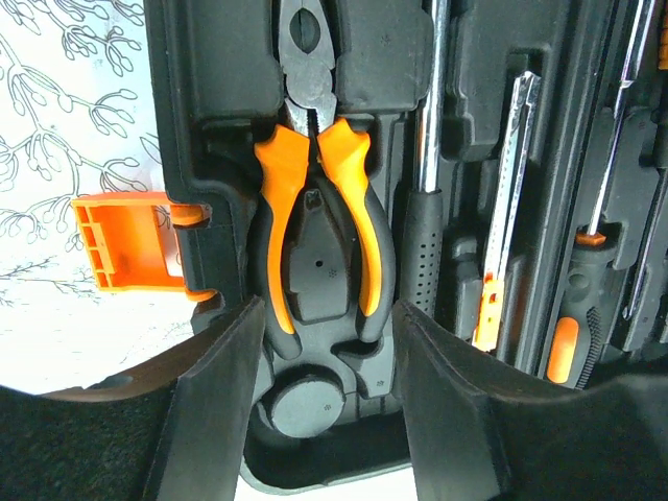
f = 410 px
1. Suppose the camera were aimed squarely at the black grip at column 423, row 224. Which way, left or right, should it pan to center the small screwdriver at column 576, row 343?
right
2. A pointer held at the orange latch at column 126, row 244 should indicate the small screwdriver at column 576, row 343. Which way in the image does it aim horizontally, right or left?
right
3. Which direction should a lid resting on the black grip at column 423, row 224 be shifted in the image to cover the orange latch at column 126, row 244 instead, right or left?
left
